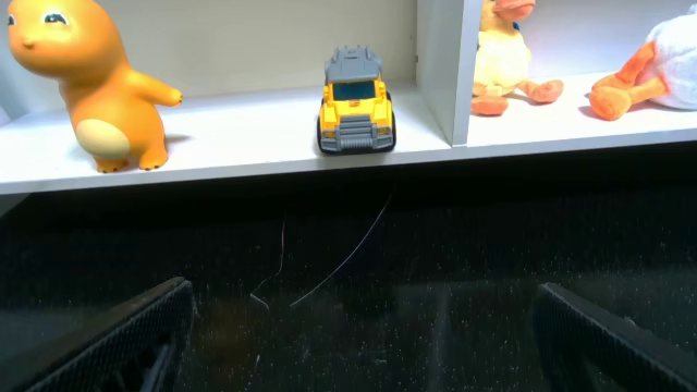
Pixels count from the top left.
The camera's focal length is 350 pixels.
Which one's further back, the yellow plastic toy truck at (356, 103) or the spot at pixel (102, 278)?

The spot at pixel (102, 278).

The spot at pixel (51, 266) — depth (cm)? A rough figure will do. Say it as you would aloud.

Thirty-six centimetres.

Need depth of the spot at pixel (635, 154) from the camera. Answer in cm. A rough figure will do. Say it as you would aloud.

Forty-six centimetres.

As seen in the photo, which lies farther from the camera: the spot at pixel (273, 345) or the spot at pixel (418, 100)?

The spot at pixel (418, 100).

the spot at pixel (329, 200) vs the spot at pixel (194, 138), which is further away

The spot at pixel (329, 200).

